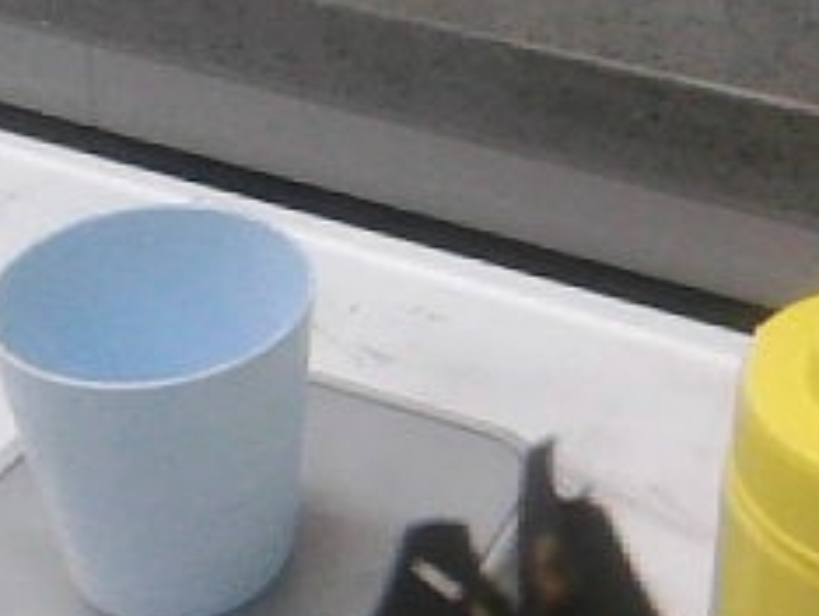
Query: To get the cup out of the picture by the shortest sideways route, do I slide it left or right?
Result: Left
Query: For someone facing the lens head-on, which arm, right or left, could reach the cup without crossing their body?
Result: Right
